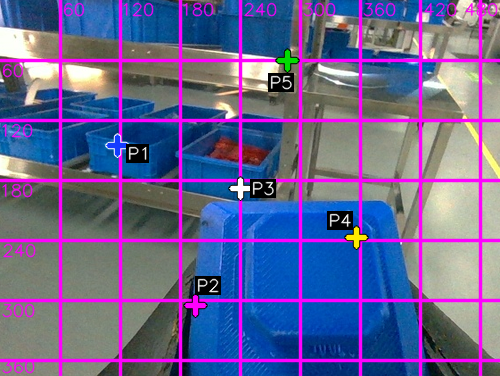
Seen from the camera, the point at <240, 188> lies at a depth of 141.2 cm.
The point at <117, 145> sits 151.1 cm from the camera.
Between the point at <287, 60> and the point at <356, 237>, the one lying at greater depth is the point at <287, 60>.
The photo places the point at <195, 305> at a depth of 7.1 cm.
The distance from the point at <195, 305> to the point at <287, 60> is 120.9 cm.
